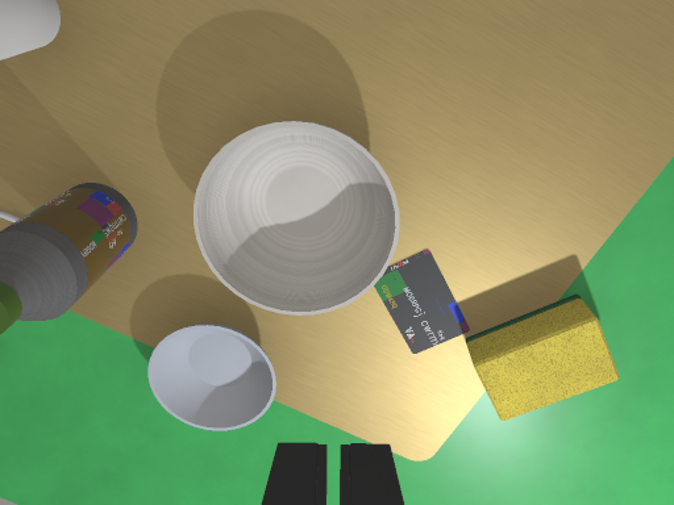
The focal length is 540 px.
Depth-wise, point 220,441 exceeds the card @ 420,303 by 0.07 metres.
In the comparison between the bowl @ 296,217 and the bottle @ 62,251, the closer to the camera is the bottle.
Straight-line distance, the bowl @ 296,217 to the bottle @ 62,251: 0.17 metres.
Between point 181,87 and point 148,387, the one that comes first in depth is point 181,87.
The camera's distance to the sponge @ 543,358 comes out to 0.42 metres.
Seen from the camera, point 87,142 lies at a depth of 0.41 metres.
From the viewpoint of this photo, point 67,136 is 0.41 metres away.
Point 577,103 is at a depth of 0.38 metres.
